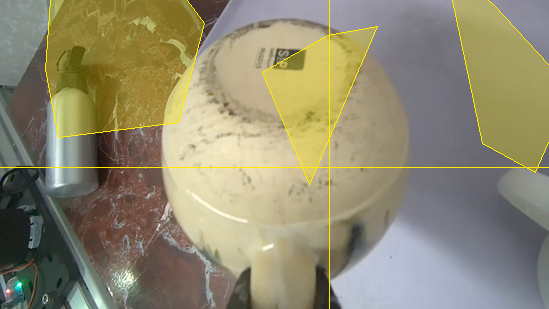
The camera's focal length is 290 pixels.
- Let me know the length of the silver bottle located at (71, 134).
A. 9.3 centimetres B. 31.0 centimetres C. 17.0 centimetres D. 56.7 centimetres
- C
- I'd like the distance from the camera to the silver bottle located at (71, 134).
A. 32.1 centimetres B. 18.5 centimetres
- A
